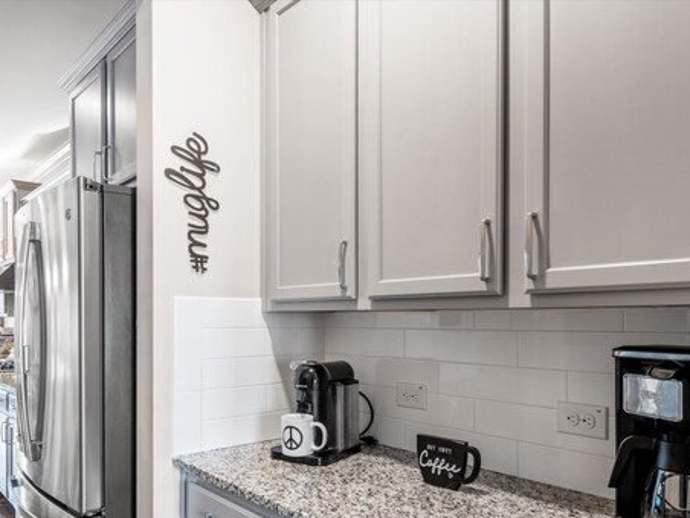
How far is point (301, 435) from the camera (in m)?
1.742
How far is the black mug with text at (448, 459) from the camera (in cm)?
148.9
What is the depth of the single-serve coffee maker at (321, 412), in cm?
183.2
